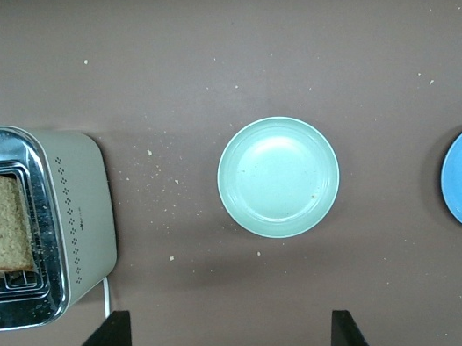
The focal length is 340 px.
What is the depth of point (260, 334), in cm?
61.4
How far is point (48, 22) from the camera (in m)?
0.54
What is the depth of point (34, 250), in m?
0.40
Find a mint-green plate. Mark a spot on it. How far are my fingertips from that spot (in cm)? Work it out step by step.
Where the fingertips would meet: pixel (232, 317), depth ≈ 16.4 cm
Mint-green plate: pixel (279, 167), depth ≈ 57.0 cm
Forward = object depth − fingertip depth = 57.0 − 16.4 = 40.6 cm
Right of the fingertips ≈ 5.3 cm
Down from the fingertips ≈ -9.9 cm
Distance = √(forward² + right² + down²) = √(40.6² + 5.3² + (-9.9)²) = 42.1 cm
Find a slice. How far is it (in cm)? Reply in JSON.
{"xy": [0, 240], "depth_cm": 38.6}
